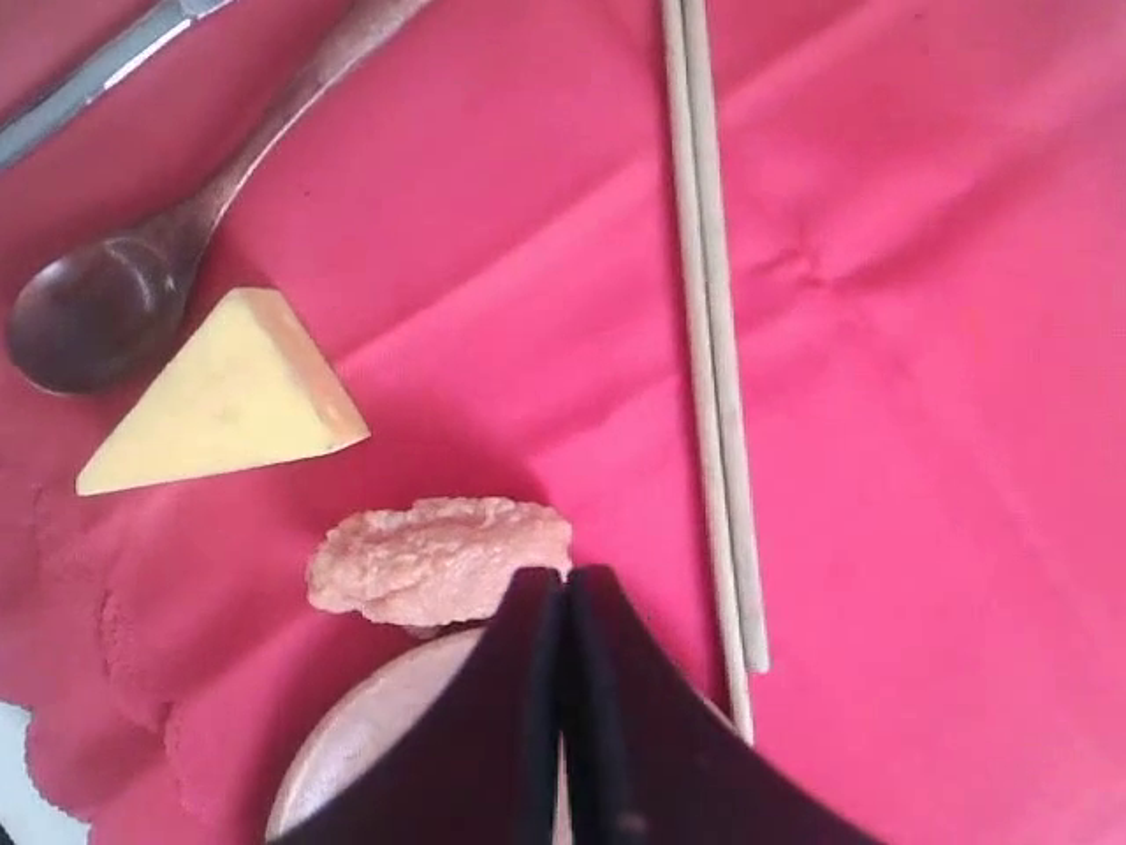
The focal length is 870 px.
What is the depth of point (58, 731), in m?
0.255
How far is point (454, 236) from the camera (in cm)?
25.6
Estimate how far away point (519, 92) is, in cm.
25.6
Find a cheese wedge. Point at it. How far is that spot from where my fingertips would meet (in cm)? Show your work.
Where the fingertips would meet: at (571, 630), depth ≈ 12.0 cm
Cheese wedge: at (248, 396), depth ≈ 22.3 cm
Ahead = object depth - fingertip depth = 22.3 - 12.0 = 10.3 cm
Right of the fingertips ≈ -8.1 cm
Down from the fingertips ≈ -3.1 cm
Total distance = √(ahead² + right² + down²) = √(10.3² + (-8.1)² + (-3.1)²) = 13.5 cm
